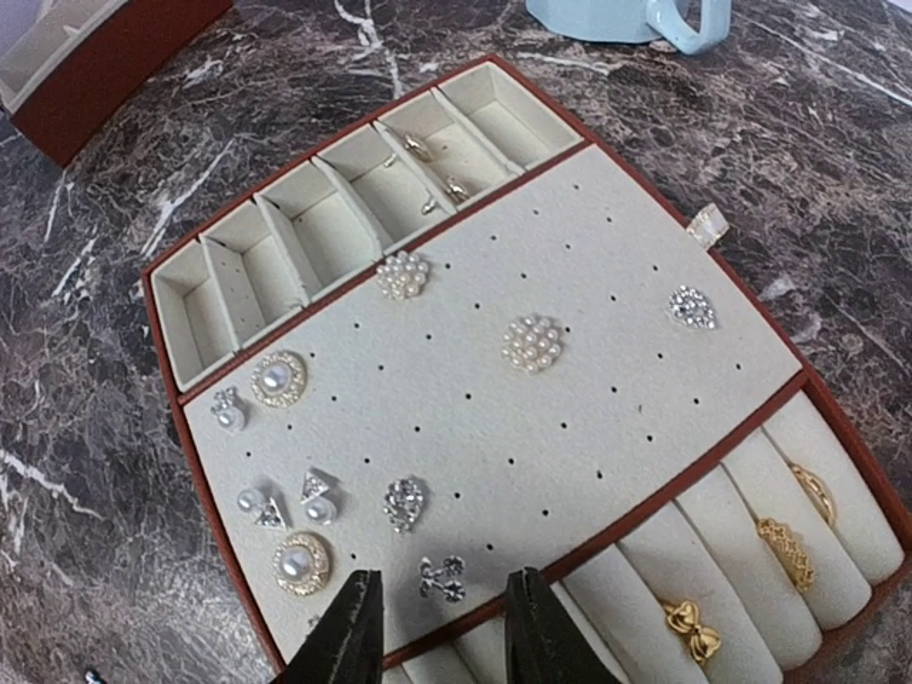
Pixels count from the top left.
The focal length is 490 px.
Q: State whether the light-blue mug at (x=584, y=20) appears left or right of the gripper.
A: Right.
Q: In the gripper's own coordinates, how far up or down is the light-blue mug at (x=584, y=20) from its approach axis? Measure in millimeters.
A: 139 mm up.
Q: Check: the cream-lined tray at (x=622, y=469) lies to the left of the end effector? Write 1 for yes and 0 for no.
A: 0
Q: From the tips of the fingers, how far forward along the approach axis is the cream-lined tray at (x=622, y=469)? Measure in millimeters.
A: 17 mm.
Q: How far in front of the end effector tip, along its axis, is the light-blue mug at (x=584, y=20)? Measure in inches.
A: 6.2 in.
